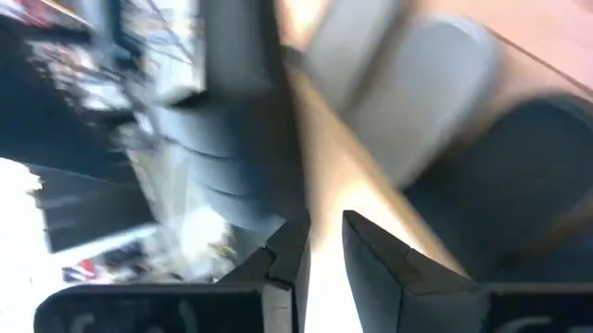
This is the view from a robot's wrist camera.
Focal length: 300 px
**Question:** Is the black slide near 491,198 beyond where the jaws end up after a 6.6 centimeters advance along their pointing direction?
A) Yes B) No
**Answer:** A)

**Question:** If I want the fingers aimed exactly at the light grey slide near 431,86, how do I shift them without going forward?
A) left by 9.8 centimeters, then up by 3.5 centimeters B) right by 9.8 centimeters, then down by 3.5 centimeters C) left by 9.8 centimeters, then down by 3.5 centimeters D) right by 9.8 centimeters, then up by 3.5 centimeters
**Answer:** D)

**Question:** Which way is the black slide near 491,198 from the fingertips, left or right, and how far?
A) right by 13.5 centimeters B) left by 13.5 centimeters
**Answer:** A)

**Question:** Tell me the along-axis distance from the gripper's tips to the light grey slide near 431,86.
A) 4.7 centimeters B) 15.9 centimeters C) 8.6 centimeters D) 29.2 centimeters
**Answer:** B)

